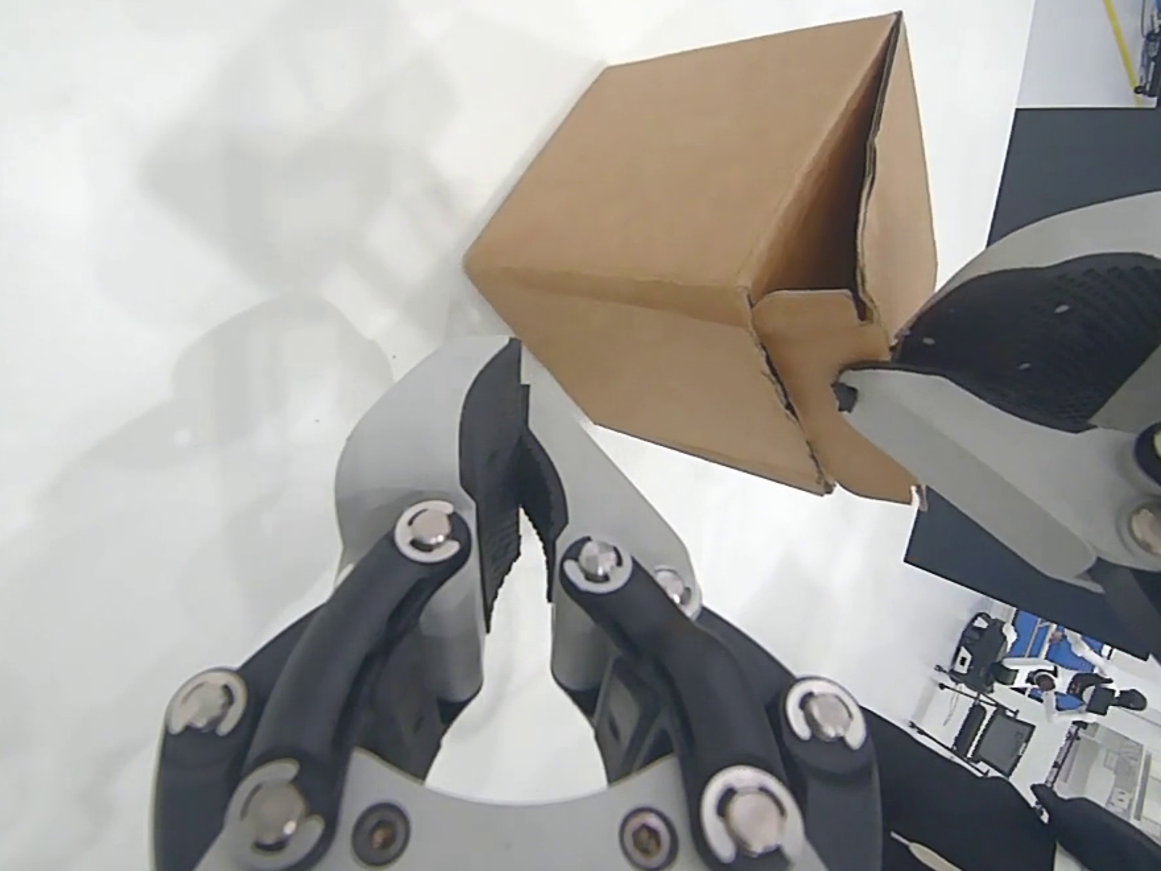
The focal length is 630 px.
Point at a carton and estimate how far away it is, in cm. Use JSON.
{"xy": [721, 235], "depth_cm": 12.4}
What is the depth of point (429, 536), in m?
0.08
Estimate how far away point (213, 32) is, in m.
0.12
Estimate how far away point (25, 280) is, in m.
0.11
